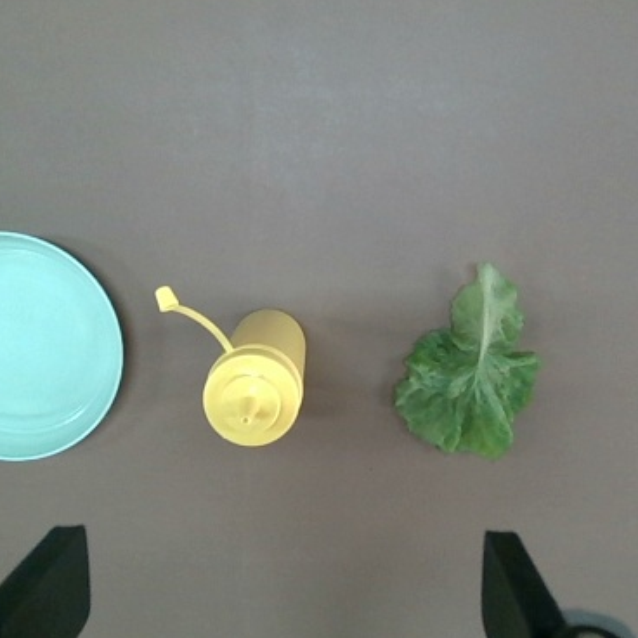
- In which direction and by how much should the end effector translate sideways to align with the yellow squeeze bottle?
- 3.8 cm to the left
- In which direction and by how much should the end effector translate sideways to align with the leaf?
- 12.0 cm to the right
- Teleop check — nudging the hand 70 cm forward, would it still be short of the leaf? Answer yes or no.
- No
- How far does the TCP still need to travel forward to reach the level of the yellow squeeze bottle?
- About 25.0 cm
